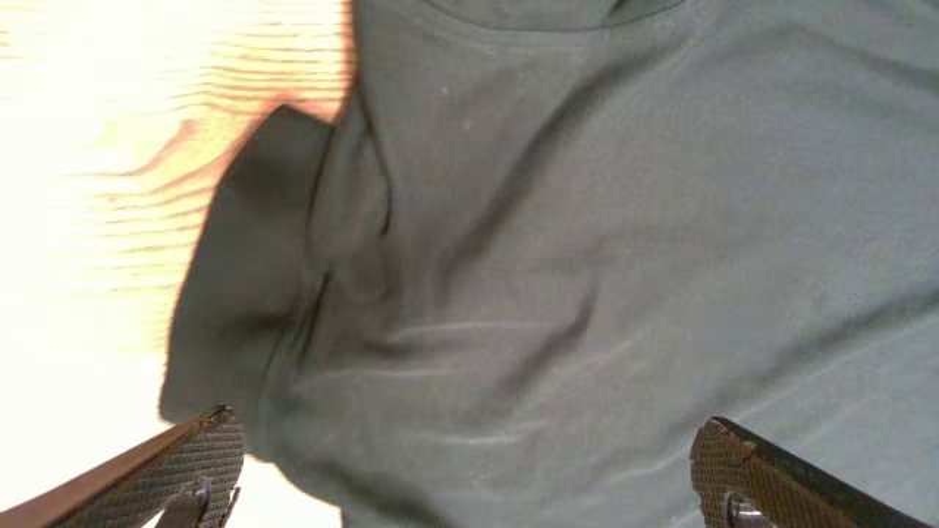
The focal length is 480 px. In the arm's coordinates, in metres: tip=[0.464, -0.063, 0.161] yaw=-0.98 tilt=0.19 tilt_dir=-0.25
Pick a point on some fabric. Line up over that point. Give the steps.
Fabric: at (592, 248)
Going straight down, the gripper lands at: (425, 228)
Offset right in the picture ≈ 0.091 m
Offset up in the picture ≈ -0.014 m
Picture right, in the arm's axes = (cos(yaw), sin(yaw)) = (cos(-0.98), sin(-0.98)) = (0.557, -0.830)
Picture up, in the arm's axes = (-sin(yaw), cos(yaw)) = (0.830, 0.557)
Move = offset right · picture right + offset up · picture up = 0.091 · (0.557, -0.830) + (-0.014) · (0.830, 0.557) = (0.039, -0.083) m
Goal = tip + move = (0.464, -0.063) + (0.039, -0.083) = (0.503, -0.146) m
Length of the move = √(0.039² + (-0.083)²) = 0.092 m
Lined up before the move (within 0.02 m)? 0.092 ≥ 0.02, so no
